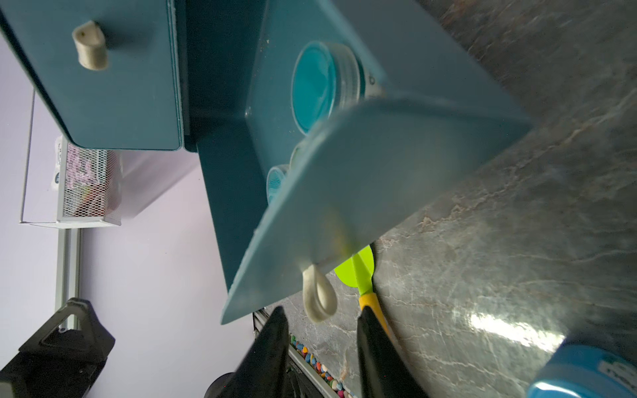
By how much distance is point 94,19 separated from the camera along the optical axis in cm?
11.9

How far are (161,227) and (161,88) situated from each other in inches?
20.59

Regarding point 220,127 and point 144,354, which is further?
point 144,354

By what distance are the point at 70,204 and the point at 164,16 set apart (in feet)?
1.533

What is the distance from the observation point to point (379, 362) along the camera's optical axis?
65 mm

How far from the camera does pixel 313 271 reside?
99 millimetres

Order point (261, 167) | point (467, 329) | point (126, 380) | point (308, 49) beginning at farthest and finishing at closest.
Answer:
1. point (126, 380)
2. point (261, 167)
3. point (467, 329)
4. point (308, 49)

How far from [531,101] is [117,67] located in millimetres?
236

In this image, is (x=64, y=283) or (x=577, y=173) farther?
(x=64, y=283)

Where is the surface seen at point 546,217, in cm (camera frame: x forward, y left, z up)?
(10.7, -10.9, -1.0)

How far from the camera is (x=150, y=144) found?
0.195 m

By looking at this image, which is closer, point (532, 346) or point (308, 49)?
point (308, 49)

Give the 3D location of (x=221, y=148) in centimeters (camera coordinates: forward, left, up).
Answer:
(22.2, 9.7, 4.3)

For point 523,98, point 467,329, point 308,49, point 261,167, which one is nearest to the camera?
point 308,49

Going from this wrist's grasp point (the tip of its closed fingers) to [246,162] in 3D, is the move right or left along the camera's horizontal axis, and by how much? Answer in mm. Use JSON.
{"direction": "left", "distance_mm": 74}

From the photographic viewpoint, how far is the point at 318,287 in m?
0.097

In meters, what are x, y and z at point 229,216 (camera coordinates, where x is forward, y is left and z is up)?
(0.194, 0.078, -0.017)

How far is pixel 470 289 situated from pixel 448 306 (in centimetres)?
2.1

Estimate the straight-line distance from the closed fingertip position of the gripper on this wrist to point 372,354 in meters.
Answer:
0.031

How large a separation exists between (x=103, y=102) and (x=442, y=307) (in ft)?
0.891

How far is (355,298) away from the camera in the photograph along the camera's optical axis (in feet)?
0.766

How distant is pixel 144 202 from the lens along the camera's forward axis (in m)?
0.561

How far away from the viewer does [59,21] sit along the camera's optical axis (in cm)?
11.7

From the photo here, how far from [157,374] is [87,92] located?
0.638 m

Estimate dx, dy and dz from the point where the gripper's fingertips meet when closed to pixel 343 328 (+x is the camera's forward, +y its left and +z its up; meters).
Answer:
(0.159, -0.028, -0.092)

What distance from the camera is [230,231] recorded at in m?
0.189

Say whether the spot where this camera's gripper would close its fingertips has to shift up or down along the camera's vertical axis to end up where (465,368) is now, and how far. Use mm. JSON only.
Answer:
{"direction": "down", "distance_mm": 53}
